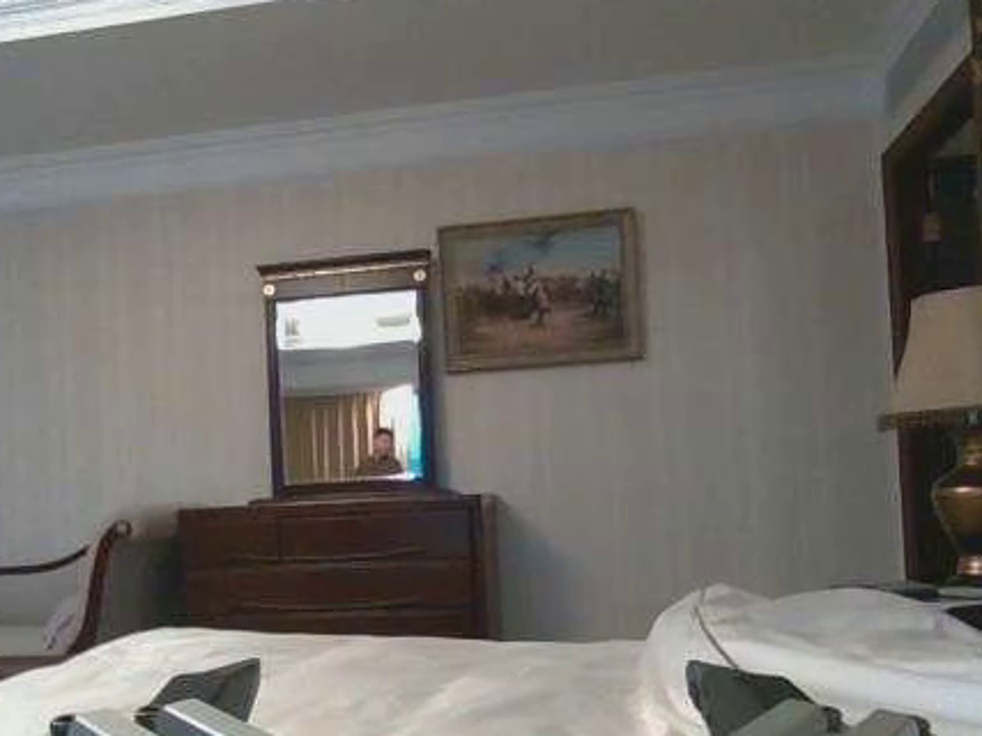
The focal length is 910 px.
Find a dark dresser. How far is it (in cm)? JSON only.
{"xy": [369, 562], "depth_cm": 322.6}
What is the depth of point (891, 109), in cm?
330.5
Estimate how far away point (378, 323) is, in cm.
371.6
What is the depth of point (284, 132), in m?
3.82
